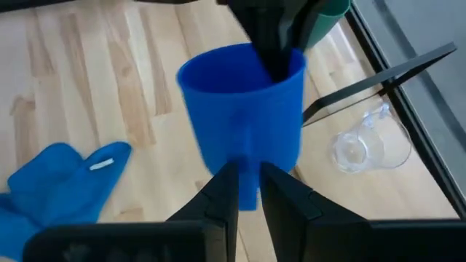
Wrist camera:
> When the blue cloth at 57,196 is dragged toward the photo's centre, which side of it trails, right or left?
left
> Would a depth camera at this viewpoint give the blue mug at 245,108 a lesser depth reading than the dark green cup at 322,28?
yes
> Which half of the photo would you search to find the dark green cup at 322,28, left or right?
right
> Told to pick the object farther right in the photo, which should the robot choose: the blue mug at 245,108 or the dark green cup at 322,28?
the dark green cup
> With y pointing up, when moving the mouse from the blue mug at 245,108 to the dark green cup at 322,28, is the vertical offset positive or negative?
positive
> In a nearest-first ordering of the dark green cup at 322,28 and the blue mug at 245,108 by distance from the camera, would placing the blue mug at 245,108 second be wrong or correct?
wrong
